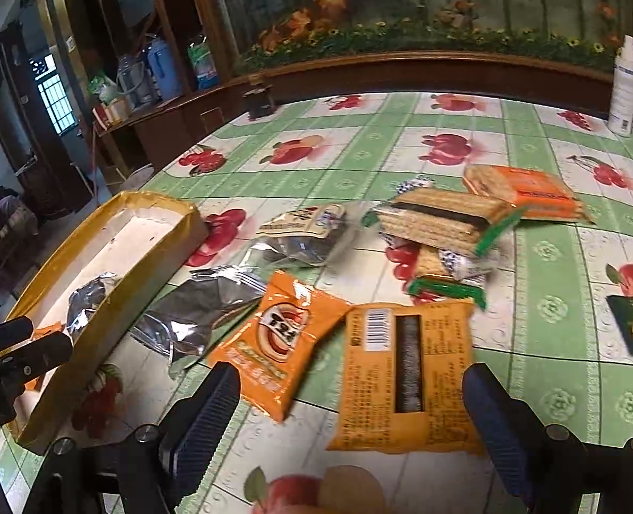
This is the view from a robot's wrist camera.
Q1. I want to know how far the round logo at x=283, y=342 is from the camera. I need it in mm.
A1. 188 mm

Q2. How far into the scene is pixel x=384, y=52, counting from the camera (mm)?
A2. 1053 mm

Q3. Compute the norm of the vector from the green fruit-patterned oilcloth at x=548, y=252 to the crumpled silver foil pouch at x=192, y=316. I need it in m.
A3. 0.269 m

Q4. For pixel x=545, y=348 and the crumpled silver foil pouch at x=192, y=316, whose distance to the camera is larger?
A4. the crumpled silver foil pouch at x=192, y=316

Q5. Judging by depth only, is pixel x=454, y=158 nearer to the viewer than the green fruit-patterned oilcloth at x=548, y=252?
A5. no

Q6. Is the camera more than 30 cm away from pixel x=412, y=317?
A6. no

